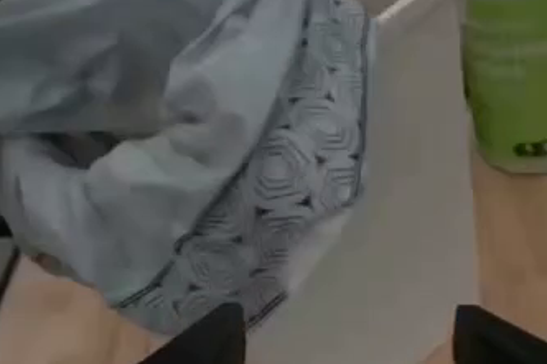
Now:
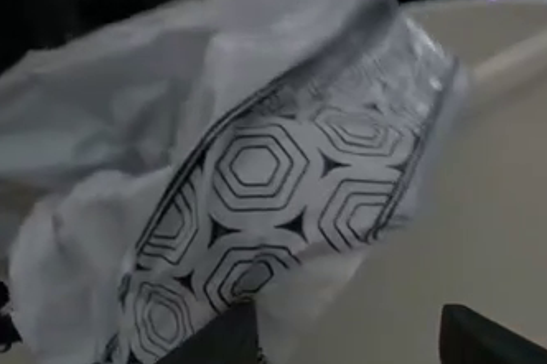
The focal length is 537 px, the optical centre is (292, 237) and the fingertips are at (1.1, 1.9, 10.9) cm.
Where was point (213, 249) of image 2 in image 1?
[257, 222]
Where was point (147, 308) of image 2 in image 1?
[202, 256]
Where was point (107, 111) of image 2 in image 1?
[59, 59]
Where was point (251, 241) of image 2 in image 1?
[280, 215]
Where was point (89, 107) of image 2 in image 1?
[42, 58]
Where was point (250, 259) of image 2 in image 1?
[280, 226]
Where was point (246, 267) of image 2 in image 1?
[278, 232]
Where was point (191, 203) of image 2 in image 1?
[238, 197]
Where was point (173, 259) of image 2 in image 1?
[226, 229]
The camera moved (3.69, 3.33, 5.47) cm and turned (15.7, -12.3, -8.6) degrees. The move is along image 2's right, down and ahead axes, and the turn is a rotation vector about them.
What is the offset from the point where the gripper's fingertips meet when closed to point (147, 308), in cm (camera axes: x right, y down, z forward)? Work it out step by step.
In image 1: (202, 256)
Lens distortion: small
Without the rotation = (202, 256) rotated by (-15.7, 12.3, 8.6) degrees = (304, 402)
Shift in x = 304 - 147 = 157 px
Pixels from centre = 304 - 292 = 12 px
Depth = (focal length * move right - pixels from centre * move ahead) / shift = (537 * 3.69 - 12 * 5.47) / 157 = (1981.53 - 65.64) / 157 = 1915.89 / 157 = 12.2 cm
Right of the camera = (x - centre x) * depth / focal length = (147 - 292) * 12.2 / 537 = -3.3 cm
Down from the camera = (y - centre y) * depth / focal length = (308 - 237) * 12.2 / 537 = 1.6 cm
From the fingertips = (right, down, depth) - fingertips = (-3.3, 1.6, 12.2) - (1.1, 1.9, 10.9) = (-4.4, -0.3, 1.3) cm
If I closed now, would that point be between the fingertips? maybe
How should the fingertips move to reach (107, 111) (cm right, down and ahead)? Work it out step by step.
In image 1: (59, 59)
Lens distortion: small
Without the rotation = (59, 59) rotated by (-15.7, 12.3, 8.6) degrees = (210, 197)
Shift in x = 210 - 107 = 103 px
Pixels from centre = 210 - 292 = -82 px
Depth = (focal length * move right - pixels from centre * move ahead) / shift = (537 * 3.69 - (-82) * 5.47) / 103 = (1981.53 - (-448.54)) / 103 = 2430.07 / 103 = 23.6 cm
Right of the camera = (x - centre x) * depth / focal length = (107 - 292) * 23.6 / 537 = -8.1 cm
Down from the camera = (y - centre y) * depth / focal length = (111 - 237) * 23.6 / 537 = -5.5 cm
From the fingertips = (right, down, depth) - fingertips = (-8.1, -5.5, 23.6) - (1.1, 1.9, 10.9) = (-9.2, -7.4, 12.7) cm
If I closed now, would that point be between the fingertips? no
